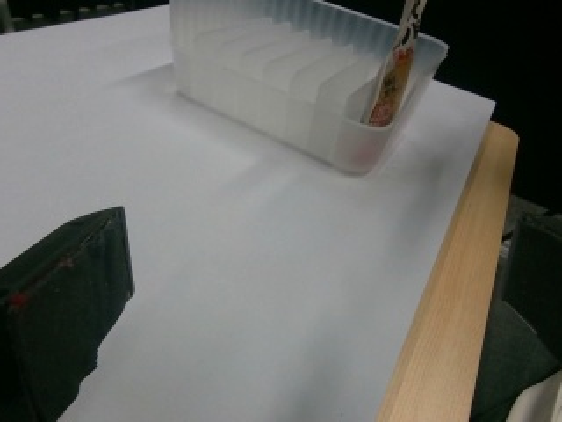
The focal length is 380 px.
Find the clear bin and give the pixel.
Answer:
(278, 80)

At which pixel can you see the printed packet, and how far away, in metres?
[396, 69], 0.287 metres

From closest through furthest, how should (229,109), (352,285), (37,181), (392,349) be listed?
(392,349) < (352,285) < (37,181) < (229,109)

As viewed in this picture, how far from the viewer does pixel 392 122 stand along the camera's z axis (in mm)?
295

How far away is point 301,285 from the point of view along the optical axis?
23.0 centimetres

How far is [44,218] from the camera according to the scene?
235mm

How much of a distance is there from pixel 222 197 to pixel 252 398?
0.14 meters

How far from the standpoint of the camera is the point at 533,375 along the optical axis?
0.28m

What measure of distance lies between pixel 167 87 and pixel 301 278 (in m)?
0.26

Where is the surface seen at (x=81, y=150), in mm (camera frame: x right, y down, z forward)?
(-153, -46, 291)

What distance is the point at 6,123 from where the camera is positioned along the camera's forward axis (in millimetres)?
300

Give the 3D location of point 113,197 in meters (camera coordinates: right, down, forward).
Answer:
(-0.114, -0.009, 0.259)

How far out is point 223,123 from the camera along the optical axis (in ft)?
1.16

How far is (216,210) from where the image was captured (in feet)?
0.87

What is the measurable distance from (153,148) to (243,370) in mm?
197

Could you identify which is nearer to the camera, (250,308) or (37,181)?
(250,308)

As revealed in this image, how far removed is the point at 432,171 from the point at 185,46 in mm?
253

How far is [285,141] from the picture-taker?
336 mm

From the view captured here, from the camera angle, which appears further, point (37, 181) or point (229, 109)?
point (229, 109)
